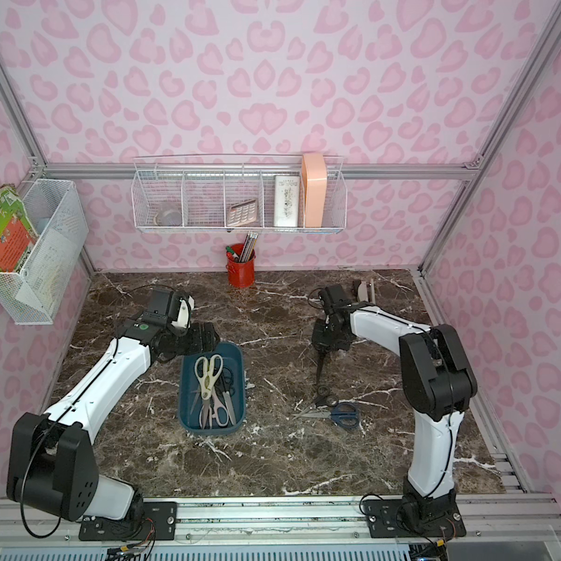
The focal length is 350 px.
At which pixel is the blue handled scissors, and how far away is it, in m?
(324, 406), 0.918 m
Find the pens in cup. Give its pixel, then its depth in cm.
(249, 245), 113.9 cm
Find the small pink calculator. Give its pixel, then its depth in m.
(241, 213), 0.961 m
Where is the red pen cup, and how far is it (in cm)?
(240, 275), 117.4 cm
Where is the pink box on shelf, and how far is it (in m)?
(314, 174), 0.826 m
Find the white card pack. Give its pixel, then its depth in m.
(286, 188), 0.934 m
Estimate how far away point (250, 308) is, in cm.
112.5
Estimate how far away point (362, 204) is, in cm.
108.2
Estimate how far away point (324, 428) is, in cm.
87.9
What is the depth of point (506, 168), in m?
0.900
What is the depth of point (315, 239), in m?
1.185
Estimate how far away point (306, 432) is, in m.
0.874
